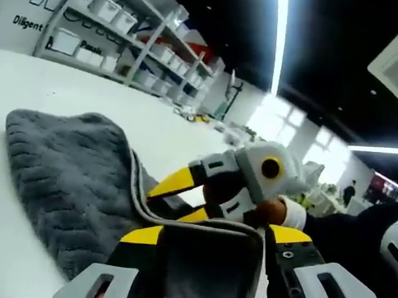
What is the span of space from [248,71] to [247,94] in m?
0.875

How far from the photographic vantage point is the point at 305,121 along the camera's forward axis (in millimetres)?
5073

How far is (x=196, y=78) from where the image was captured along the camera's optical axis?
4111 mm

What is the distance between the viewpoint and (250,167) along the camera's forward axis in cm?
21.3

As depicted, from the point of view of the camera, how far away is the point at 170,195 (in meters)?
0.177

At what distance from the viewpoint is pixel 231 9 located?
2469mm

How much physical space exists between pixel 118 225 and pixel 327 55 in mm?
3656

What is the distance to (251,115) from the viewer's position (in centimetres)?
559.5

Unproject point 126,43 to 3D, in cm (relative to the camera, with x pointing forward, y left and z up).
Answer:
(238.5, 127.8, 179.6)

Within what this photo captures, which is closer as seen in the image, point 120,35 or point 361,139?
point 120,35

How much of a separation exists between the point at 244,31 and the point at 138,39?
85.96 inches

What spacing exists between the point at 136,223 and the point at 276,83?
5014 millimetres

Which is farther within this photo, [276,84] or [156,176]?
[276,84]

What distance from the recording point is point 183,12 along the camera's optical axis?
90.08 inches

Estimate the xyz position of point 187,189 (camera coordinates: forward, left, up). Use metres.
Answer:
(0.180, 0.013, -0.042)

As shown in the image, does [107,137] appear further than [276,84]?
No

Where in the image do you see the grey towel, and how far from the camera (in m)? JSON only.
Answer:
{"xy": [70, 184], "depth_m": 0.127}

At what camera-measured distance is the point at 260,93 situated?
5.539 meters
